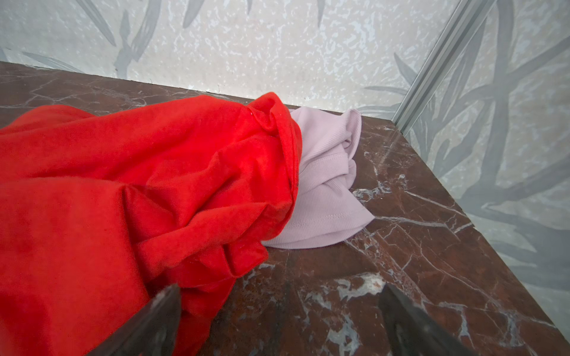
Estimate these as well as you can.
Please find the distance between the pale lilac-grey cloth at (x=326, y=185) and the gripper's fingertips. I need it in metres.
approximately 0.144 metres

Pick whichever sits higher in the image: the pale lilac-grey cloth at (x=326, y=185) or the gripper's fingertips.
the pale lilac-grey cloth at (x=326, y=185)

